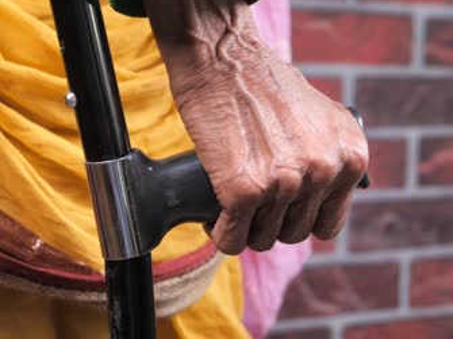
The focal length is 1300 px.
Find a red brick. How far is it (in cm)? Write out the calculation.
Location: (352, 38)
Endpoints: (292, 34), (410, 41)
Size in pixels = sqrt((410 - 292)^2 + (41 - 34)^2) = 118 px
Physical size: about 20.0 cm
Depth = focal length * physical size / size in pixels = 1300 * 20.0 / 118 = 220.3 cm
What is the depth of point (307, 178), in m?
1.33
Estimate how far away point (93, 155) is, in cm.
134.4
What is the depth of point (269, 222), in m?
1.35
